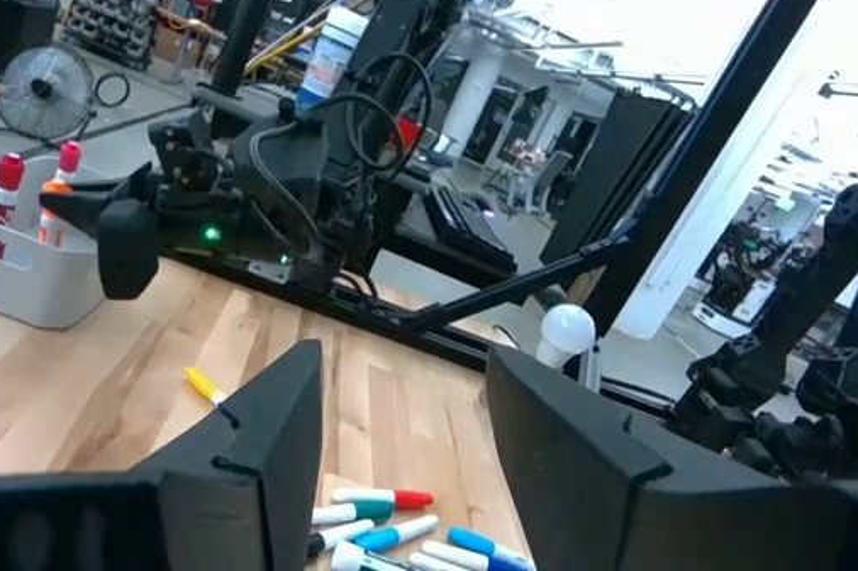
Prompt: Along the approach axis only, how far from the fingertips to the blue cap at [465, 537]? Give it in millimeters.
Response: 234 mm

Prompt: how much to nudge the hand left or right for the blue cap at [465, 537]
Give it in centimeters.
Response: 6.9 cm to the right

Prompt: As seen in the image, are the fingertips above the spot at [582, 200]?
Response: no

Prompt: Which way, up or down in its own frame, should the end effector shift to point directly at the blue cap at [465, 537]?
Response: down

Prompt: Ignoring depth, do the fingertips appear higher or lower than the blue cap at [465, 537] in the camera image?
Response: higher

